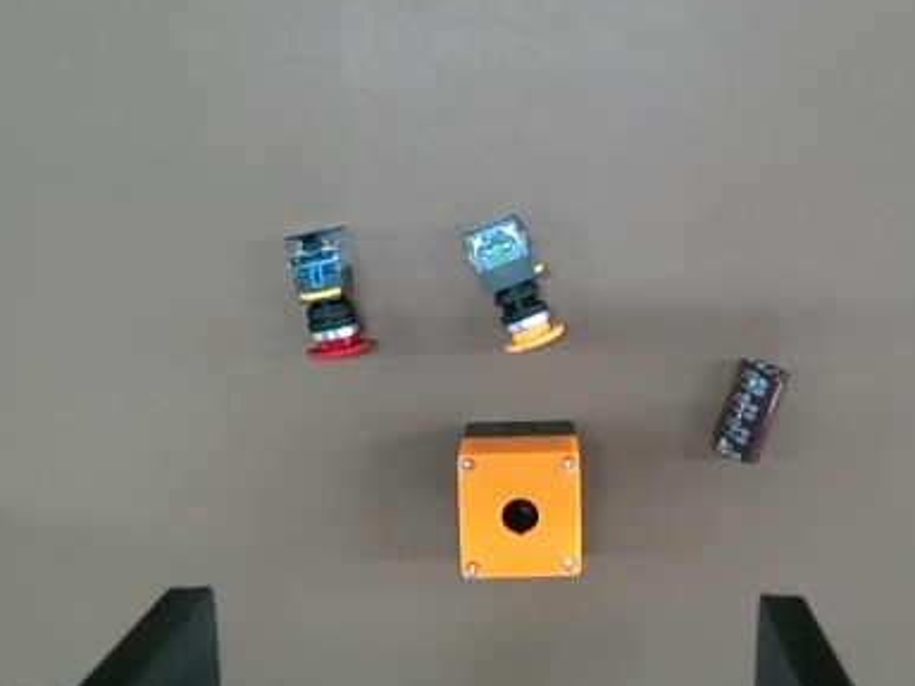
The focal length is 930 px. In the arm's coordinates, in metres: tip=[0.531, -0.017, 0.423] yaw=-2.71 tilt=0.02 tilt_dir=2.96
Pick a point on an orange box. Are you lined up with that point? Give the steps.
Orange box: at (515, 468)
Going straight down, the gripper lands at: (521, 295)
Error right in the image ≈ -0.005 m
Error up in the image ≈ -0.098 m
Image right, in the arm's axes = (cos(yaw), sin(yaw)) = (cos(-2.71), sin(-2.71)) = (-0.908, -0.418)
Image up, in the arm's axes = (-sin(yaw), cos(yaw)) = (0.418, -0.908)
Move = error right * image right + error up * image up = -0.005 * (-0.908, -0.418) + (-0.098) * (0.418, -0.908) = (-0.036, 0.091) m
New position = tip + move = (0.531, -0.017) + (-0.036, 0.091) = (0.495, 0.074) m
Length of the move = sqrt((-0.036)^2 + 0.091^2) = 0.098 m
Lined up (within 0.02 m)? 0.098 >= 0.02, so no
